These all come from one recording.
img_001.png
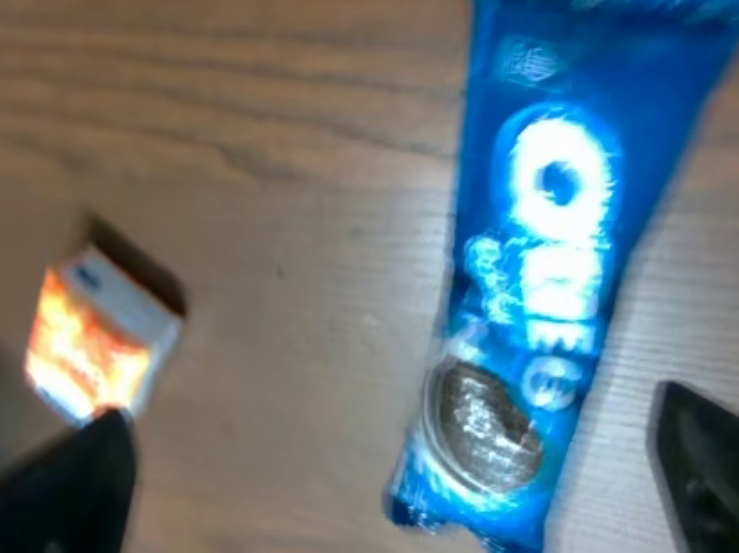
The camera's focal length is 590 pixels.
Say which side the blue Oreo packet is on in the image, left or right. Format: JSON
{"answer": "right"}
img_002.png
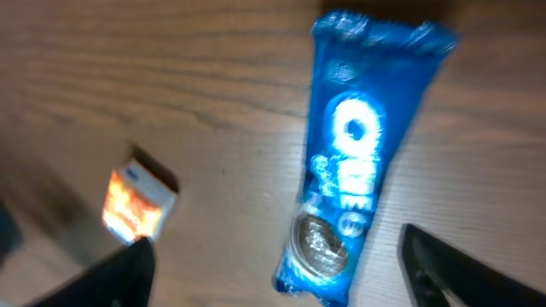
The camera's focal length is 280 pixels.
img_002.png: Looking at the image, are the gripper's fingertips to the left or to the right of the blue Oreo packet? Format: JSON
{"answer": "left"}
